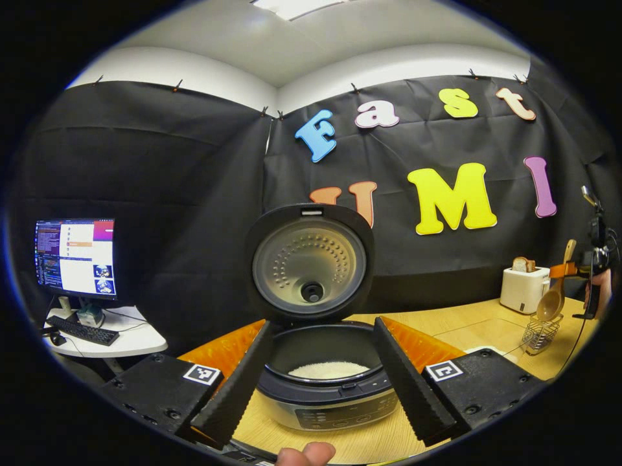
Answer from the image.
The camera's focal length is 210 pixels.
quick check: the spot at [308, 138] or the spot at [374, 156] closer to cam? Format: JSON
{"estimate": "spot at [374, 156]"}
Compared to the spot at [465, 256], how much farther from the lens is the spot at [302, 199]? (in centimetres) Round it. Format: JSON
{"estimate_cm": 39}
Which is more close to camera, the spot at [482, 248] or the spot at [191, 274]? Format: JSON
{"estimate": "spot at [482, 248]"}
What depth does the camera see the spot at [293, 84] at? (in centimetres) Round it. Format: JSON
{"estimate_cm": 144}
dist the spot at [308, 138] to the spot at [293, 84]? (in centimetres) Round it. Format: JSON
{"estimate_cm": 112}
